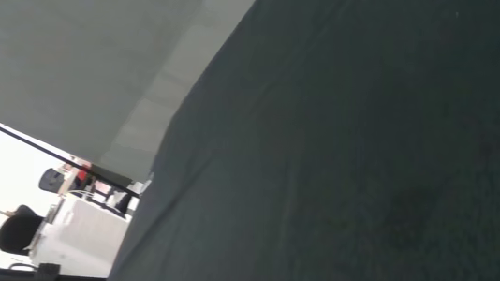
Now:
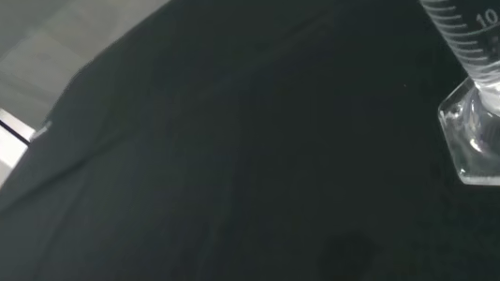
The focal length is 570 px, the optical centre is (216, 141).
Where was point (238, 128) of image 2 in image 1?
[300, 118]
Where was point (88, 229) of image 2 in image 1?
[186, 259]
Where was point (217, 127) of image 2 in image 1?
[283, 124]
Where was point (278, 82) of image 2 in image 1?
[332, 60]
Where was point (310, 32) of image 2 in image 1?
[355, 0]
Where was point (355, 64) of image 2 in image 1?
[400, 11]
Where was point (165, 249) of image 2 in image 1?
[248, 256]
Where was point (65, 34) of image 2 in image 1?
[167, 95]
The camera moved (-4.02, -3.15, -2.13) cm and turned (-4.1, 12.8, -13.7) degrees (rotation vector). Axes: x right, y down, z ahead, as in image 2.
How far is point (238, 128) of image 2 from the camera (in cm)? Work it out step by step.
Match in image 1: (300, 118)
Lens distortion: small
With the camera's turn undone = (300, 118) rotated by (4.1, -12.8, 13.7) degrees = (181, 83)
Shift in x = 181 - 238 = -57 px
Pixels from centre = 181 - 216 = -35 px
Depth = (focal length · move right - pixels from centre · move ahead) / shift = (570 · (-4.02) - (-35) · (-2.13)) / (-57) = (-2291.4 - 74.55) / (-57) = -2365.95 / (-57) = 41.5 cm
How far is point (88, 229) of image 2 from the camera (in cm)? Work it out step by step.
Match in image 1: (186, 259)
Lens distortion: small
With the camera's turn undone = (186, 259) rotated by (4.1, -12.8, 13.7) degrees = (33, 195)
Shift in x = 33 - 88 = -55 px
Pixels from centre = 33 - 216 = -183 px
Depth = (focal length · move right - pixels from centre · move ahead) / shift = (570 · (-4.02) - (-183) · (-2.13)) / (-55) = (-2291.4 - 389.79) / (-55) = -2681.19 / (-55) = 48.7 cm
